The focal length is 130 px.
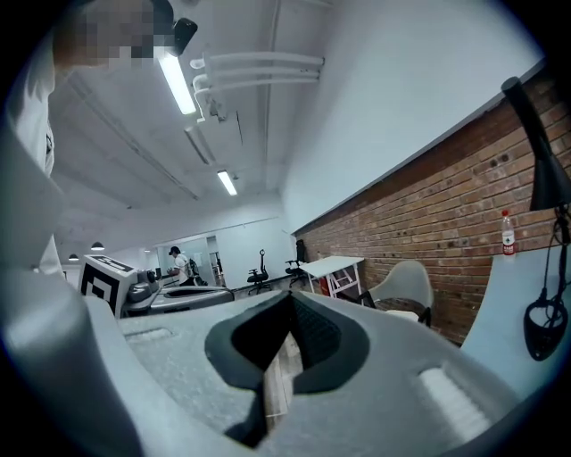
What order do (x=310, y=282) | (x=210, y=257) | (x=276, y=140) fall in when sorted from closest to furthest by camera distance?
(x=310, y=282)
(x=276, y=140)
(x=210, y=257)

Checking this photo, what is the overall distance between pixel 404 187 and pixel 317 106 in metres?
1.335

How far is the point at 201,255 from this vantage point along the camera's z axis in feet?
13.325

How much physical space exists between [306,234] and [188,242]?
3994mm

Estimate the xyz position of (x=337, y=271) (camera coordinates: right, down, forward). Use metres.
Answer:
(0.648, 0.596, 1.627)

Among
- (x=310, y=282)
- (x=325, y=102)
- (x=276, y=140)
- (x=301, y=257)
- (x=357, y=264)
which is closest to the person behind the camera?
(x=325, y=102)

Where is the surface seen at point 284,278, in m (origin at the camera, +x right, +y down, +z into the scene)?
(-0.106, 1.708, 4.133)

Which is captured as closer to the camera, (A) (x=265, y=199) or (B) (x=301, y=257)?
(B) (x=301, y=257)

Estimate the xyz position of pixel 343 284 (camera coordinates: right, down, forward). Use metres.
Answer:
(0.632, 0.669, 1.398)

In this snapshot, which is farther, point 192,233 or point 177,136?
point 192,233

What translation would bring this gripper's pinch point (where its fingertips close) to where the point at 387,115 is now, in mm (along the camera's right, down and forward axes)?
(658, -769, 498)

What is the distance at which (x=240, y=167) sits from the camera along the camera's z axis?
10.191 ft

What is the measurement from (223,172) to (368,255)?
2.971 m

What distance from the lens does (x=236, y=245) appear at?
4171mm

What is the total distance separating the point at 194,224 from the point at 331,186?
451.7 cm

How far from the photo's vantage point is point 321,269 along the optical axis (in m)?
1.525

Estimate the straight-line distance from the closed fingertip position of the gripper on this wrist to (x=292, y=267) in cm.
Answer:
400.7

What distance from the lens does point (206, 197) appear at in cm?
427.9

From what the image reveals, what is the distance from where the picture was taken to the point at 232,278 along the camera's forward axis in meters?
3.963

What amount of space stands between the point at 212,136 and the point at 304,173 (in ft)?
5.085

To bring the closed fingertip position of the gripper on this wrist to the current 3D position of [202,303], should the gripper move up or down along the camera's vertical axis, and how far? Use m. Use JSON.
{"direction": "down", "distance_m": 0.039}

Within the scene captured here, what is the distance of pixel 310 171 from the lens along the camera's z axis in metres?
1.963

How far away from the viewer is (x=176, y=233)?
388.5 cm

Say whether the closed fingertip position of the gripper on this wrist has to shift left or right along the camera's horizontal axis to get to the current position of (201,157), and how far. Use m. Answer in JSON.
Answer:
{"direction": "left", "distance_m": 1.484}

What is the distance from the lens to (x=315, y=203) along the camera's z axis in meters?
2.086

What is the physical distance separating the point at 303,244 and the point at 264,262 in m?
1.431

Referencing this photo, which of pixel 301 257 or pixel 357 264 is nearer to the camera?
pixel 357 264
